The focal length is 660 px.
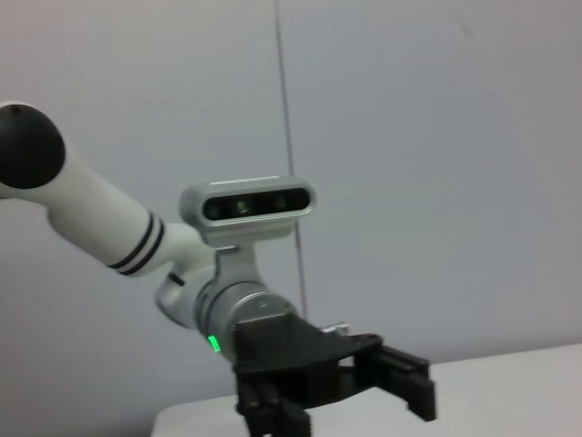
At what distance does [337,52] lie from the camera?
849 mm

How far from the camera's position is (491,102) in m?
0.878

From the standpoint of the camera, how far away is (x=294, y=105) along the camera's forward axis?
848mm

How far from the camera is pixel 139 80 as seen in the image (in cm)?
82.1

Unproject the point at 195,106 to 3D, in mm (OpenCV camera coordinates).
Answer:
(-119, -140, 833)

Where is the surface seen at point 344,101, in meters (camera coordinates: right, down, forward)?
(0.069, -0.150, 0.856)

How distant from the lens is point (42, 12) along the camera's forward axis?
2.625ft

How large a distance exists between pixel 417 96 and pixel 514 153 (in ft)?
0.501

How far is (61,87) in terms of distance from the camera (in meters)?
0.811

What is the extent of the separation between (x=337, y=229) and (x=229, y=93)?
0.223 meters

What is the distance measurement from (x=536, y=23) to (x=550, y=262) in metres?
0.318

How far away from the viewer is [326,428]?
0.703 m

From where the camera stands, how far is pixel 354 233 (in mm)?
874

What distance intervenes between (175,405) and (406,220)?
377 mm

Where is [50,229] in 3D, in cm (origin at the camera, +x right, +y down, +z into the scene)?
(-29.0, 1.3, 81.2)

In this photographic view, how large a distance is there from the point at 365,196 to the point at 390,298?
14.1 cm

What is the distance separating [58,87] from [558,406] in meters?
0.672

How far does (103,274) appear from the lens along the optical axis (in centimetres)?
82.4
